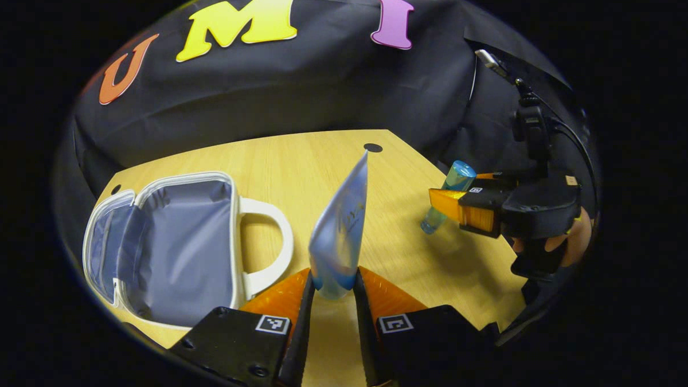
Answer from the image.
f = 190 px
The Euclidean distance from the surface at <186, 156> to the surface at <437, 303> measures 26.2 in.
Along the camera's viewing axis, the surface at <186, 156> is 14.0 in out.
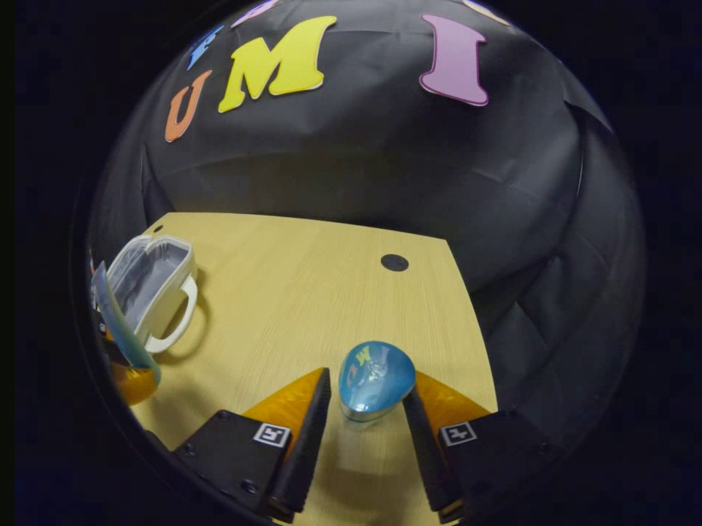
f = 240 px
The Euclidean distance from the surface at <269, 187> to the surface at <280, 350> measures 21.0 in.
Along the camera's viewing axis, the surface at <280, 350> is 12.0 in out.
